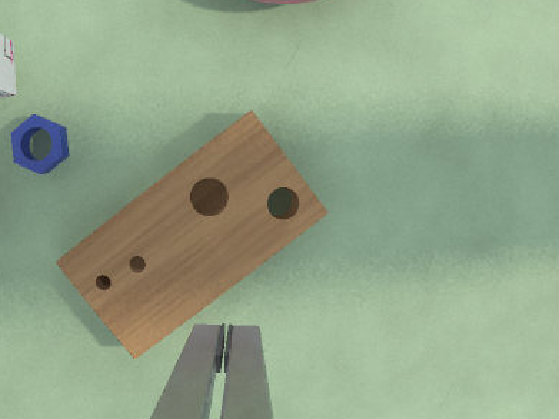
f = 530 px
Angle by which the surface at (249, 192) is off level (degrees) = 0°
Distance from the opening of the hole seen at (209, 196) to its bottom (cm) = 1.3 centimetres
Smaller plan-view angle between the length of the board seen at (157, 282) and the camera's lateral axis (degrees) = 37°
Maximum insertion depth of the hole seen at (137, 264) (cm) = 0.6 centimetres
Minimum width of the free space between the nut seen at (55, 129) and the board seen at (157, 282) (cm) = 2.9 centimetres
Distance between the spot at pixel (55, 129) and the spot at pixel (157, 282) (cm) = 6.6 centimetres
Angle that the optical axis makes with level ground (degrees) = 80°
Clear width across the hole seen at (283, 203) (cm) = 1.1 centimetres
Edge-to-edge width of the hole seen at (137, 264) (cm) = 0.6 centimetres
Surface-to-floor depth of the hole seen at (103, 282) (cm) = 0.9 centimetres
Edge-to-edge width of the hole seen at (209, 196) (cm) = 1.3 centimetres
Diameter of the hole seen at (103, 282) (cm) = 0.6 centimetres
